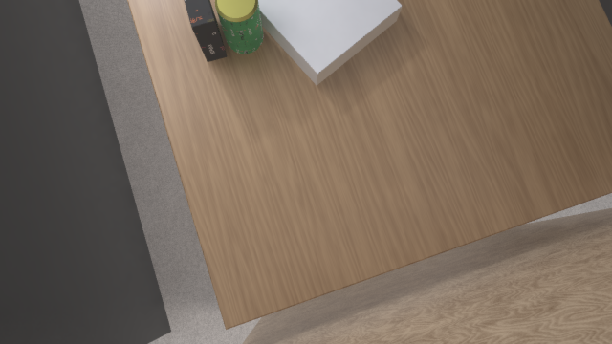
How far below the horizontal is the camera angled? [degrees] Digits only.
79
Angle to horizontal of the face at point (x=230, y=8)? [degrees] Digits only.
0
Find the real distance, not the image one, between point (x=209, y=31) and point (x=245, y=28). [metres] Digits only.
0.055
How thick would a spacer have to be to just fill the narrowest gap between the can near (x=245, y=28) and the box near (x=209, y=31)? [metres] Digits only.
0.006
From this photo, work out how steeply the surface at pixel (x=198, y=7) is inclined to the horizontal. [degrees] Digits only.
0
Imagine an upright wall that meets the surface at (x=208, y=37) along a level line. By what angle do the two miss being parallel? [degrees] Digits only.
0
